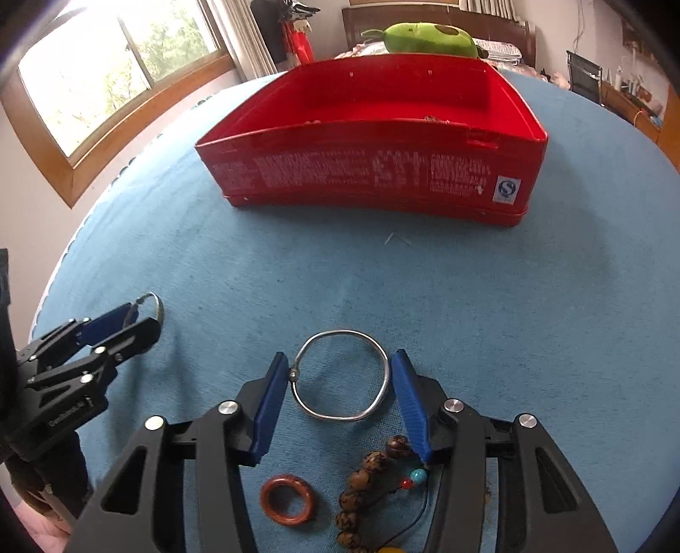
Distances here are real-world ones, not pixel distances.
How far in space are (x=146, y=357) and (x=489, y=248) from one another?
0.815ft

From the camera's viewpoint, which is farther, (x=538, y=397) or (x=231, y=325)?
(x=231, y=325)

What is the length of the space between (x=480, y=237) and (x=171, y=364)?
21.9 centimetres

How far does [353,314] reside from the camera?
0.454 feet

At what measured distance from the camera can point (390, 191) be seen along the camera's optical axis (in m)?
0.154

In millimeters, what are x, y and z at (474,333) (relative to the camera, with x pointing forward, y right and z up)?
(119, 68, -22)

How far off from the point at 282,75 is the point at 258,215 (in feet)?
0.685

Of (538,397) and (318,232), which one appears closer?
(538,397)

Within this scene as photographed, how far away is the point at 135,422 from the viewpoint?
0.420 feet

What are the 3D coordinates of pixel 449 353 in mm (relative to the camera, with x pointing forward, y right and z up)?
(117, 54, -31)

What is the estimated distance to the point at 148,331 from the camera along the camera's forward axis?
13.6 cm

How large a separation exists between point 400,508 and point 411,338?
86 mm

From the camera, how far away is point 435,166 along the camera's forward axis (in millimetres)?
127

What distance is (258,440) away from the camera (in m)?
0.068

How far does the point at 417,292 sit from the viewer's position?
137 mm

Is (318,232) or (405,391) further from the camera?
(318,232)

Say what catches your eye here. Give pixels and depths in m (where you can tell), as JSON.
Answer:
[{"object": "green plush toy", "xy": [429, 38]}, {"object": "brown bead bracelet", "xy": [365, 480]}, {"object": "open red box", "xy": [374, 179], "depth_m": 0.150}, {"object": "orange-brown ring", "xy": [288, 498]}, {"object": "thicker silver bangle", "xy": [340, 374]}]

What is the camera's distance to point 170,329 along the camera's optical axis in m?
0.159
